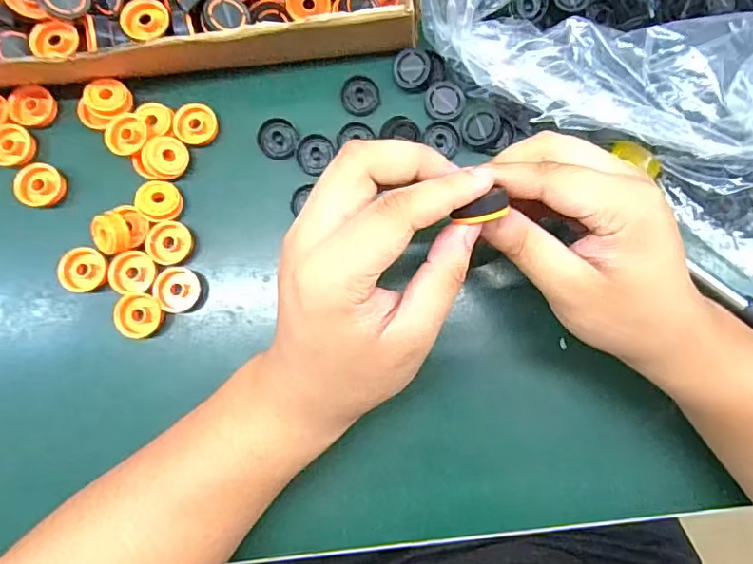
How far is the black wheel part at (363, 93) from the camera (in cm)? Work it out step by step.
Opposite edges: (359, 75), (359, 116)
Physical size ~ 2.6 cm
Size in the image = 116 - 75 = 41 px
Focal length ~ 550 px
Depth = focal length * physical size / size in the image = 550 * 2.6 / 41 = 34.9 cm
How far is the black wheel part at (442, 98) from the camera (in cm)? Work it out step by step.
Opposite edges: (423, 100), (466, 100)
Physical size ~ 2.7 cm
Size in the image = 466 - 423 = 43 px
Depth = focal length * physical size / size in the image = 550 * 2.7 / 43 = 34.5 cm
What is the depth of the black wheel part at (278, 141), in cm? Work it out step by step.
Opposite edges: (256, 139), (299, 139)
Physical size ~ 2.7 cm
Size in the image = 299 - 256 = 43 px
Depth = focal length * physical size / size in the image = 550 * 2.7 / 43 = 34.5 cm
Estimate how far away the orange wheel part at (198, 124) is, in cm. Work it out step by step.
Opposite edges: (172, 125), (219, 125)
Physical size ~ 2.9 cm
Size in the image = 219 - 172 = 47 px
Depth = focal length * physical size / size in the image = 550 * 2.9 / 47 = 33.9 cm
